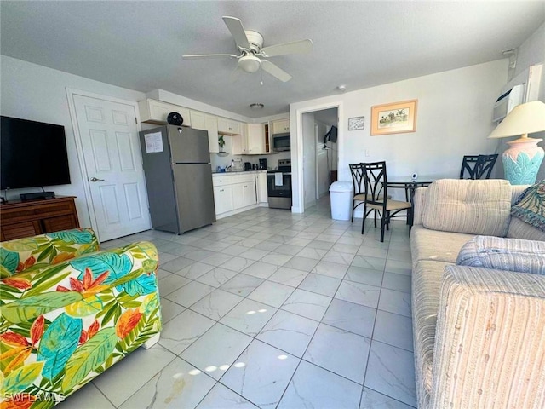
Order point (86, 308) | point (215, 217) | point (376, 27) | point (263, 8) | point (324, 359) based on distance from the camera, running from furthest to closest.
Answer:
1. point (215, 217)
2. point (376, 27)
3. point (263, 8)
4. point (324, 359)
5. point (86, 308)

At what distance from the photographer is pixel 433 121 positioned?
3.17m

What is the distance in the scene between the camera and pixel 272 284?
184 centimetres

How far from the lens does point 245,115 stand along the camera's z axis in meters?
5.14

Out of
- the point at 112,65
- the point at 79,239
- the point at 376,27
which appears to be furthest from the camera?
the point at 112,65

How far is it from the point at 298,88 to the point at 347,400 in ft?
12.0

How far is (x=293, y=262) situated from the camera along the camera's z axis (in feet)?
7.30

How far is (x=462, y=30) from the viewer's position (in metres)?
2.04

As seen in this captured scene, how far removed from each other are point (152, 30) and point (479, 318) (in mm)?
2740

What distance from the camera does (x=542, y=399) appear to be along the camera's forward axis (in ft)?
1.59

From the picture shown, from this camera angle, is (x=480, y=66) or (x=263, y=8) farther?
(x=480, y=66)

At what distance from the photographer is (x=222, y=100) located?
12.8 ft

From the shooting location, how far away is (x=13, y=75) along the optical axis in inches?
88.9

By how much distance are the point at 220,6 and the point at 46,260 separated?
2081 mm

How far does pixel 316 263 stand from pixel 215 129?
3.50m

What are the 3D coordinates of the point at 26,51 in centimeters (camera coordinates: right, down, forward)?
(-247, -154, 214)

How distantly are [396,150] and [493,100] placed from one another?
122cm

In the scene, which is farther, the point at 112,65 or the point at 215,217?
the point at 215,217

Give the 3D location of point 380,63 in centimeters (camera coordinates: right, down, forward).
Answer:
(135, -176, 265)

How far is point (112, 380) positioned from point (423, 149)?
4.20 m

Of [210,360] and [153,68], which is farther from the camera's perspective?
[153,68]

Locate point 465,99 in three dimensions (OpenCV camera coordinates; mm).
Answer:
(2677, -1459, 2947)

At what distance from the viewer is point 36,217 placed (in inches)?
83.7
